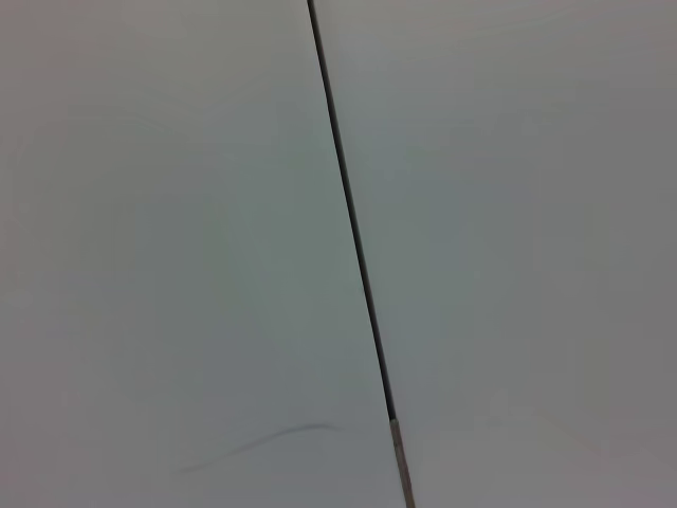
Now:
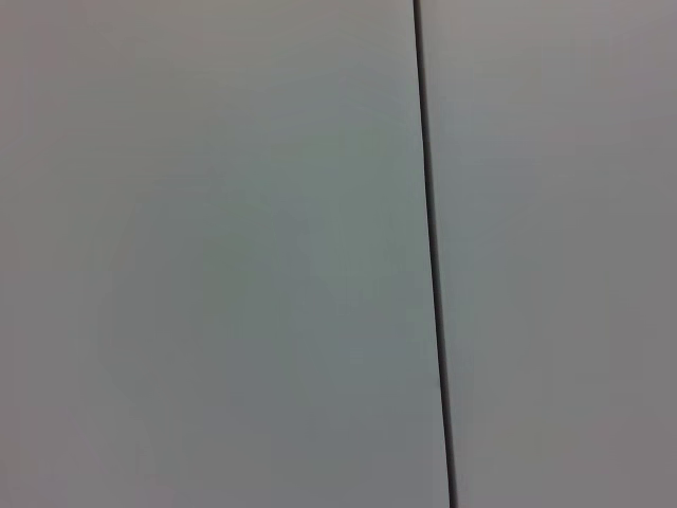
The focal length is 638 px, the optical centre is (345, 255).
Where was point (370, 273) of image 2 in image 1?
[293, 205]
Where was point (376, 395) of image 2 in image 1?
[310, 305]
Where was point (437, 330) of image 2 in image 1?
[356, 246]
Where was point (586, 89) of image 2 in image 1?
[457, 24]
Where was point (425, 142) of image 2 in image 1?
[326, 87]
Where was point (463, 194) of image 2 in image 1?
[364, 128]
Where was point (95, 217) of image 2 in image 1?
[46, 188]
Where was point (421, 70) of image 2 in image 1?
[314, 24]
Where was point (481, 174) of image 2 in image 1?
[377, 109]
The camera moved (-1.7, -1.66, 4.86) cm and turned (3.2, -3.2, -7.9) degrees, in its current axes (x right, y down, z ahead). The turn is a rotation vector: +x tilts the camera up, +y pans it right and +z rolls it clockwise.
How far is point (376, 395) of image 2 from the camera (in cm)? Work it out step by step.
Match in image 1: (310, 305)
Lens distortion: small
Corrected for the turn = (310, 305) rotated by (-3.2, 3.2, 7.9) degrees = (336, 338)
Shift in y = 338 − 395 = -57 px
Pixels from centre = 338 − 255 = 83 px
Depth = (focal length × move down − pixels from centre × move ahead) / shift = (638 × (-1.66) − 83 × 4.86) / (-57) = (-1059.08 − 403.38) / (-57) = -1462.46 / (-57) = 25.7 cm
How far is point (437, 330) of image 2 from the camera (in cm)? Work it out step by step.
Match in image 1: (356, 246)
Lens distortion: small
Corrected for the turn = (356, 246) rotated by (-3.2, 3.2, 7.9) degrees = (390, 286)
Shift in x = 390 − 437 = -47 px
Pixels from centre = 390 − 345 = 45 px
Depth = (focal length × move right − pixels from centre × move ahead) / shift = (638 × (-1.7) − 45 × 4.86) / (-47) = (-1084.6 − 218.7) / (-47) = -1303.3 / (-47) = 27.7 cm
